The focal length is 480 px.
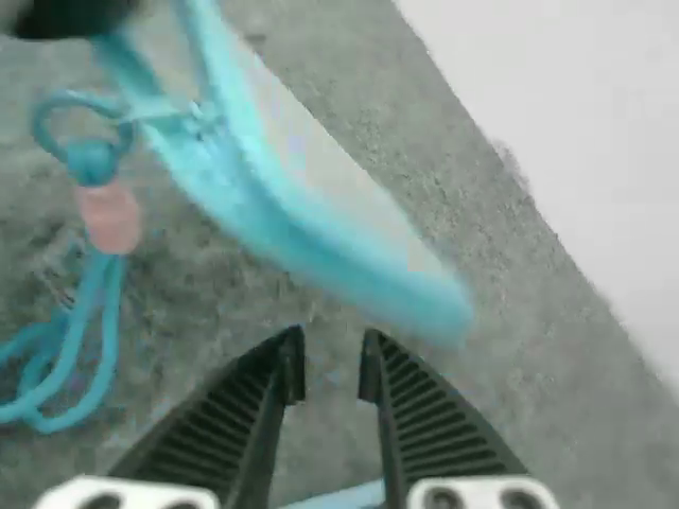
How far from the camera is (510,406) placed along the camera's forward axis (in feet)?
1.038

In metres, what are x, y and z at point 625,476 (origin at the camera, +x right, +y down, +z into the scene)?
(0.198, 0.159, 0.343)

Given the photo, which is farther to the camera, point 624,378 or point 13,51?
point 624,378

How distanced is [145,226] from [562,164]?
0.403m

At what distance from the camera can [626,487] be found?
339 mm

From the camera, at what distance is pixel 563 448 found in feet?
1.063

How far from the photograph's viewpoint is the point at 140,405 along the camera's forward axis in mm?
207

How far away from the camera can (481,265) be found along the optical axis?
14.34 inches

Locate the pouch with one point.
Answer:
(286, 203)

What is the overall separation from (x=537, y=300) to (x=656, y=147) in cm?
19.0

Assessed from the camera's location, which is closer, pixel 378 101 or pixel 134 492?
pixel 134 492

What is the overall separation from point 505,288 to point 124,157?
27.5cm

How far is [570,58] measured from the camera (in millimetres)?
472

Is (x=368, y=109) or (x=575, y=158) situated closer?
(x=368, y=109)

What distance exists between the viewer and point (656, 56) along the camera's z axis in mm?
408

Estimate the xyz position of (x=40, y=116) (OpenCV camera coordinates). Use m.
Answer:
(-0.153, -0.069, 0.237)

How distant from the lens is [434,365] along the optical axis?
30.0 centimetres

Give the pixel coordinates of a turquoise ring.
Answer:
[73,138]

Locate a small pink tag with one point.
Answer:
(106, 217)
